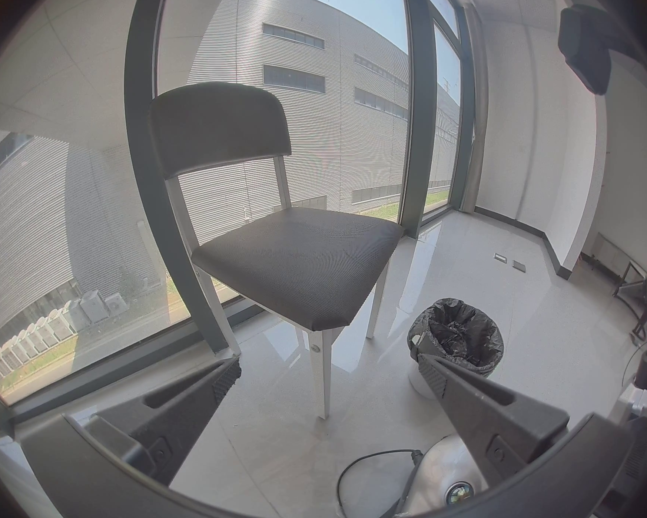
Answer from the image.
Input: Distance of the surface at [421, 241] from camera < 2 meters? (Y/N)
Output: Y.
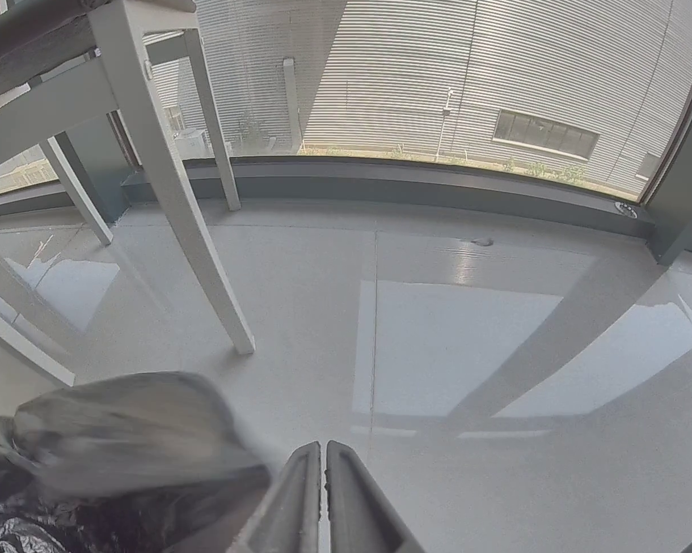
Input: Distance of the surface at [440, 356] from camera < 0.9 meters? (Y/N)
Output: Y.
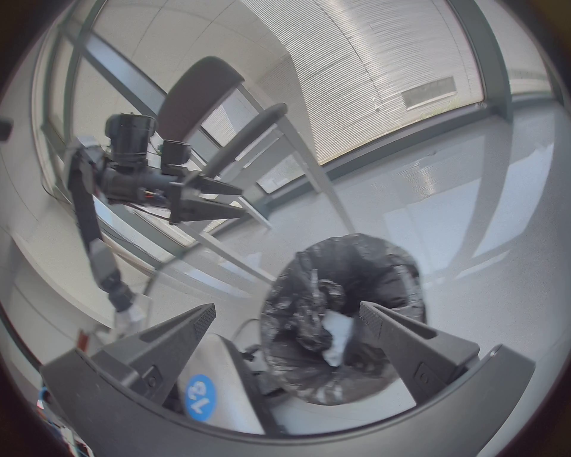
Input: Distance of the surface at [411, 222] from camera < 0.9 meters? (Y/N)
Output: Y.
